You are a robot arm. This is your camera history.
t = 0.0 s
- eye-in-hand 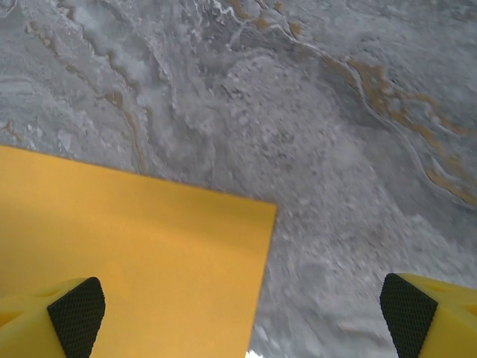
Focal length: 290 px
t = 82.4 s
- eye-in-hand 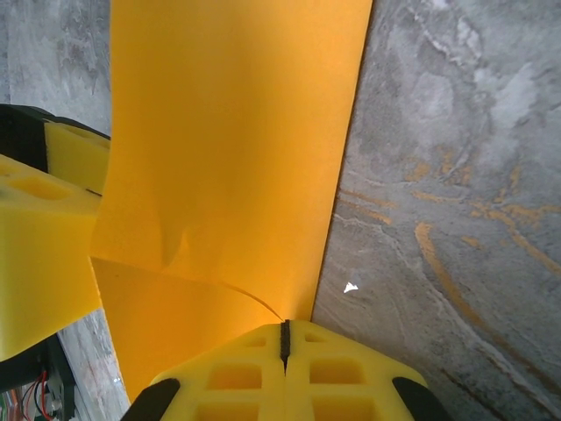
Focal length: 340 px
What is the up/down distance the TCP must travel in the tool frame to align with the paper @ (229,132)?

up: 5.0 cm

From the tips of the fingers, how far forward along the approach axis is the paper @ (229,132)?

approximately 3.2 cm

